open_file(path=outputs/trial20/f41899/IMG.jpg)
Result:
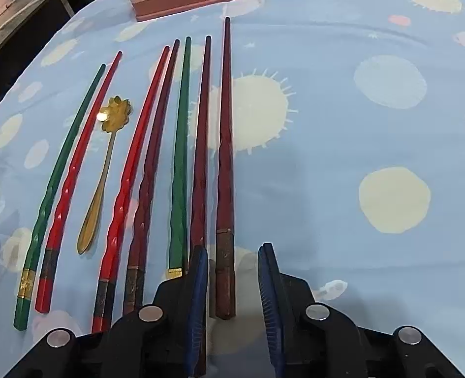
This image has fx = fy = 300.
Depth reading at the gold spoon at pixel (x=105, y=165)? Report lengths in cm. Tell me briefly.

Roughly 18.7 centimetres from the viewpoint.

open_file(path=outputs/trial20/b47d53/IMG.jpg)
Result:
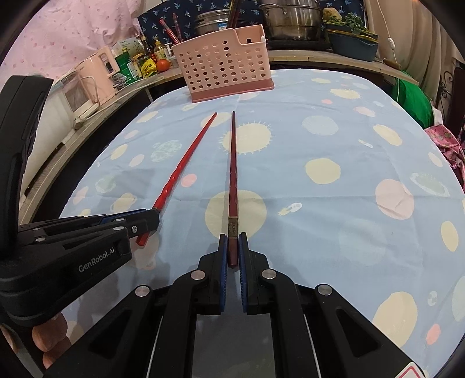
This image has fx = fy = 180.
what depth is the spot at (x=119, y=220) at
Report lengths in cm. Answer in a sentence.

It's about 11.1 centimetres away.

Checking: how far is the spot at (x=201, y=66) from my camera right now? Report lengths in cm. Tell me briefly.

28.8 centimetres or so.

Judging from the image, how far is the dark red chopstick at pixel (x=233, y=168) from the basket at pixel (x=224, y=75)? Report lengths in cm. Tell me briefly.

25.2 centimetres or so.

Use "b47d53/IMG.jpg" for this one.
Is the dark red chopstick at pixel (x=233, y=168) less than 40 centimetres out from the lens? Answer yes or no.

Yes

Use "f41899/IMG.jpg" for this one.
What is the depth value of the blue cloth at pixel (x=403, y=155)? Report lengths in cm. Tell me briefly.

Depth: 13.6 centimetres.

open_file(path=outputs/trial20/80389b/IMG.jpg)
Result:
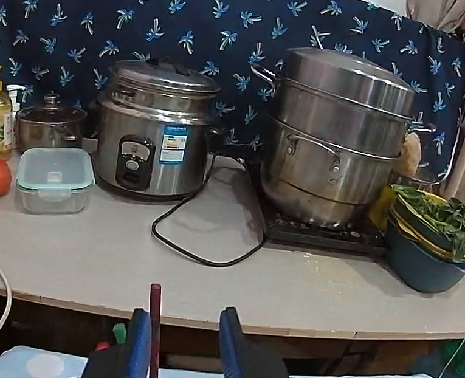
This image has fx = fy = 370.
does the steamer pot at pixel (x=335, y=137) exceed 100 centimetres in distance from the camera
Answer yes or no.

No

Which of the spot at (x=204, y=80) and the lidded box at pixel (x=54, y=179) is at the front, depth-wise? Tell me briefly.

The lidded box at pixel (x=54, y=179), it seems.

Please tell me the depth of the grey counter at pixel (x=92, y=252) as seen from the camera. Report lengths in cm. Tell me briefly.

Close to 56.2 centimetres.

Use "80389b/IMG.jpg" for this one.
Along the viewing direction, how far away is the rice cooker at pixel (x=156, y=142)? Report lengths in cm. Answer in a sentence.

I'd estimate 68.3 centimetres.

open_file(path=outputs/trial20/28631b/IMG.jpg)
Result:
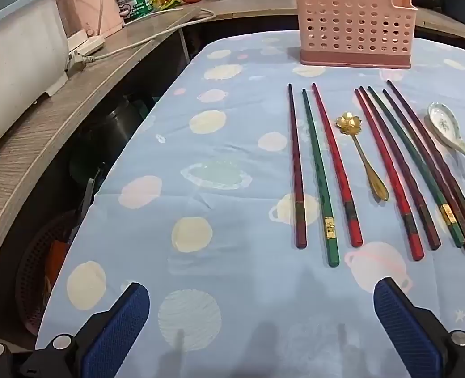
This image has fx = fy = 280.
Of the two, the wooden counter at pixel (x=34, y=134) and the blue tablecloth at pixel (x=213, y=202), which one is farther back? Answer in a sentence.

The wooden counter is further.

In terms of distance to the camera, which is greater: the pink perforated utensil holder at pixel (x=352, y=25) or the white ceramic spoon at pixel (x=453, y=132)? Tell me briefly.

Probably the pink perforated utensil holder.

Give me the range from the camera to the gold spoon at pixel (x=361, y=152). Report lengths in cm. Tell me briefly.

Depth: 24.3 centimetres.

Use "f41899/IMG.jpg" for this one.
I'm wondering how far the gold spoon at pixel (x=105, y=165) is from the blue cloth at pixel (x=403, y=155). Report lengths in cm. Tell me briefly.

Estimated: 17.6 centimetres.

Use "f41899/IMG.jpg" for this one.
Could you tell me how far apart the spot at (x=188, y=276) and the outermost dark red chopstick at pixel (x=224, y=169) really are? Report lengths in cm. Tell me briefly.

Just about 7.1 centimetres.

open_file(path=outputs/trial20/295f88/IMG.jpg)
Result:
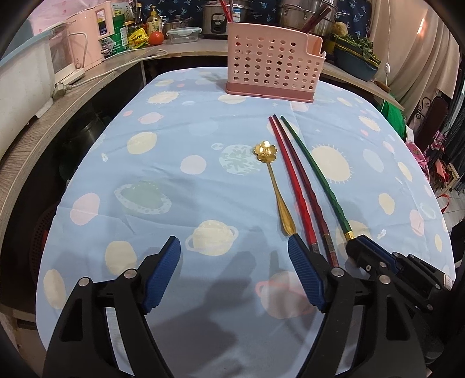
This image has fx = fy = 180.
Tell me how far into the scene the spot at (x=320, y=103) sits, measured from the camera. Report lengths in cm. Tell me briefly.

Around 31.6 centimetres.

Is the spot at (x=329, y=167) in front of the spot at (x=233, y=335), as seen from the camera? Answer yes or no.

No

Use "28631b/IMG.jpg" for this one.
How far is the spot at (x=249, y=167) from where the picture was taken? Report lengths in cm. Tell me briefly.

About 25.8 centimetres.

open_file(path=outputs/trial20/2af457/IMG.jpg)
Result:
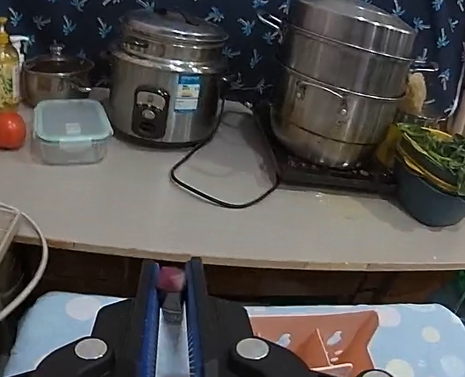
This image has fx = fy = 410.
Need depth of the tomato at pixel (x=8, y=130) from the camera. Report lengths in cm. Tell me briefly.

Roughly 69.3 centimetres from the viewpoint.

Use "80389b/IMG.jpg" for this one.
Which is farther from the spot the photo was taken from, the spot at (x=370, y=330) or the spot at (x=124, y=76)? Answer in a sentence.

The spot at (x=124, y=76) is the more distant one.

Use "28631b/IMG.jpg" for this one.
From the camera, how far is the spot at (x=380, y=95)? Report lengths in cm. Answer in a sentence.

The depth is 30.0 centimetres.

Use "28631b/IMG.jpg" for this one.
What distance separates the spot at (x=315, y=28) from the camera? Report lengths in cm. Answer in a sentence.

It's 34.0 centimetres away.

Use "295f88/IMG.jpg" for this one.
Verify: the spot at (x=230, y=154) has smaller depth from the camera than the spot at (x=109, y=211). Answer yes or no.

No

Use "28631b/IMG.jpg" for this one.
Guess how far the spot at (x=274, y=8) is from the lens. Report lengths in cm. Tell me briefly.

Looks like 54.4 centimetres.

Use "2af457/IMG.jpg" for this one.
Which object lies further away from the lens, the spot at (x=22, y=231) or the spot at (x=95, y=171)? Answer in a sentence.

The spot at (x=95, y=171) is farther.

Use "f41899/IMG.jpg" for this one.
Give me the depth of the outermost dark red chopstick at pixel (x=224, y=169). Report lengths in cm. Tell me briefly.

15.8 centimetres, roughly.

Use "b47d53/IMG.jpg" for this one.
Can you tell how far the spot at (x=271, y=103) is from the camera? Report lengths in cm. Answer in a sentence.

It's roughly 26.3 centimetres from the lens.

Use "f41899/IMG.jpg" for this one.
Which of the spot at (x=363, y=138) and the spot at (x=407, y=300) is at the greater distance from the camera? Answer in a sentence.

I'd go with the spot at (x=363, y=138).

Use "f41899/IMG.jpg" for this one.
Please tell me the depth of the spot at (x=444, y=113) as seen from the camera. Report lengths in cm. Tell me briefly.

Roughly 14.0 centimetres from the viewpoint.

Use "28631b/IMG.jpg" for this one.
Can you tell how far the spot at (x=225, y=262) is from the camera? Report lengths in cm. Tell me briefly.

About 19.9 centimetres.

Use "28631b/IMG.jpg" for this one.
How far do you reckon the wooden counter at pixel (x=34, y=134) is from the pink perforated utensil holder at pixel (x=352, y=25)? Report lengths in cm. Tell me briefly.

Close to 45.6 centimetres.

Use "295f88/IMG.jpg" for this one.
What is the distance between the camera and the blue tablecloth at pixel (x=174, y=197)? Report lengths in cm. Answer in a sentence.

The blue tablecloth at pixel (x=174, y=197) sits about 17.0 centimetres away.

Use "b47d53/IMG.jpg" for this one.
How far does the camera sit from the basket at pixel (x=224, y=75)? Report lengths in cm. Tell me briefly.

Roughly 30.7 centimetres.

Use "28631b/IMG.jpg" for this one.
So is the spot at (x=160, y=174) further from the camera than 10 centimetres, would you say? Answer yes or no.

Yes

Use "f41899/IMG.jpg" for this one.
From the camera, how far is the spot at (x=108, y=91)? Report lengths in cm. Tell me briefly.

Around 23.3 centimetres.

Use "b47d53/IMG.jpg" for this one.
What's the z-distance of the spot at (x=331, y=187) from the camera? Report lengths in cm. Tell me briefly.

Around 14.2 centimetres.

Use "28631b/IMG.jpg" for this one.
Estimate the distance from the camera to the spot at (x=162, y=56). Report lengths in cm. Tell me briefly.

Somewhere near 63.2 centimetres.

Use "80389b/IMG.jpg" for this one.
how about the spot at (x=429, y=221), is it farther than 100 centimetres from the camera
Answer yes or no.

No

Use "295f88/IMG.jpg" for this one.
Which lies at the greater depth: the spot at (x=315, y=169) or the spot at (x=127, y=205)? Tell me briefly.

Looks like the spot at (x=315, y=169).

